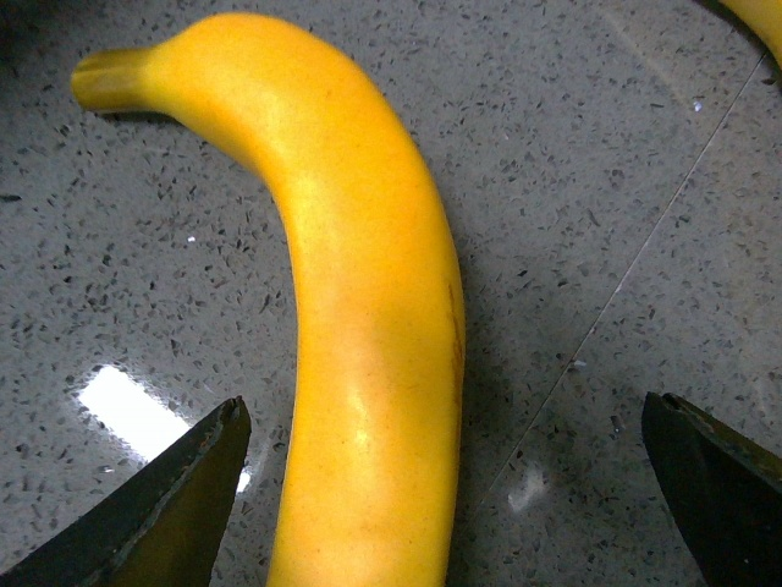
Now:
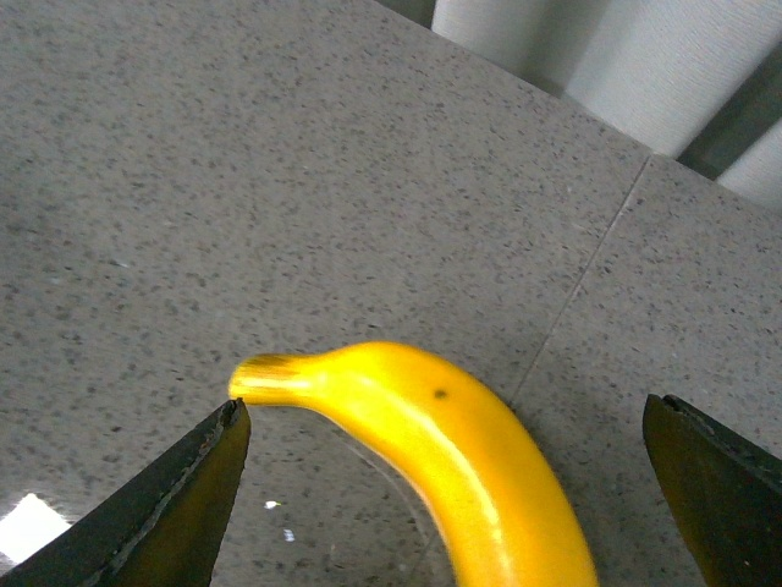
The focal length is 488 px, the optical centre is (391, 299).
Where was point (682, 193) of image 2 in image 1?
out of view
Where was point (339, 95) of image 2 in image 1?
out of view
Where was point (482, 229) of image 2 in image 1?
out of view
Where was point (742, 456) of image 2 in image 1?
on the gripper
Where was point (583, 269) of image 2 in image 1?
out of view
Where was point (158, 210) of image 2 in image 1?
out of view
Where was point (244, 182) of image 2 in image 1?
out of view
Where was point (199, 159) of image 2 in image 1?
out of view
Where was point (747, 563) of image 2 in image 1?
on the gripper
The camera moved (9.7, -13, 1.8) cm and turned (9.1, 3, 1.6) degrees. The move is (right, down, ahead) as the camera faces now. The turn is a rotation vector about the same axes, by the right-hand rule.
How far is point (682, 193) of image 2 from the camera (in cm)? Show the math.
In image 1: out of view, so can't triangulate
Estimated depth ≈ 23.2 cm
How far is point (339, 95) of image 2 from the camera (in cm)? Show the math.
In image 1: out of view, so can't triangulate
Estimated depth ≈ 24.0 cm
